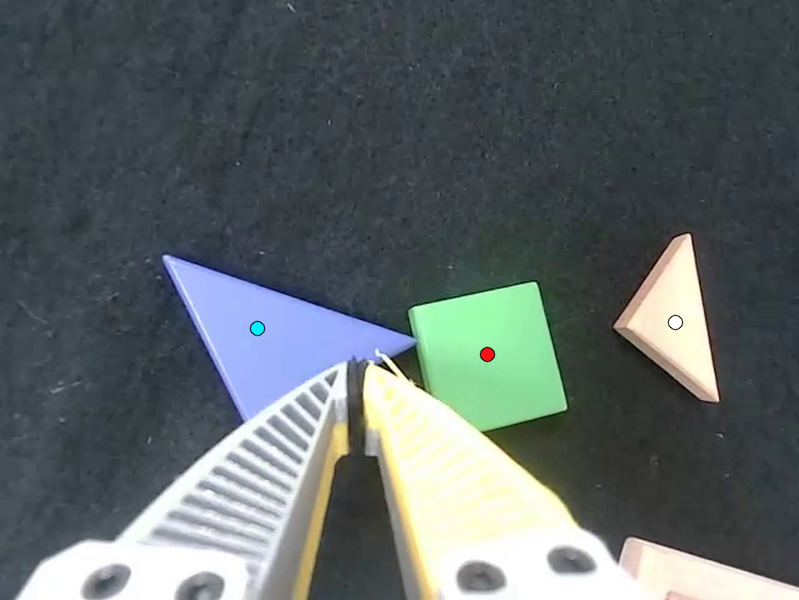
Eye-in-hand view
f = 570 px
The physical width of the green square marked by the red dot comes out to 36 mm.
